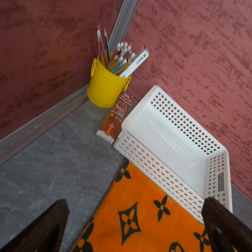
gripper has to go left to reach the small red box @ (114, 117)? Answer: yes
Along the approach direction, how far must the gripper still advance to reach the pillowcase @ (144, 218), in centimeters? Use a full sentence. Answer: To be level with the pillowcase @ (144, 218), the gripper must still advance 13.2 centimeters.
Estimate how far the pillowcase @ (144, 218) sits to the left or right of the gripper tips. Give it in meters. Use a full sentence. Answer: The lateral move that lines the hand up with the pillowcase @ (144, 218) is 0.021 meters to the right.
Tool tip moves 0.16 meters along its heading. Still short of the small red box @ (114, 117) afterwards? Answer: yes
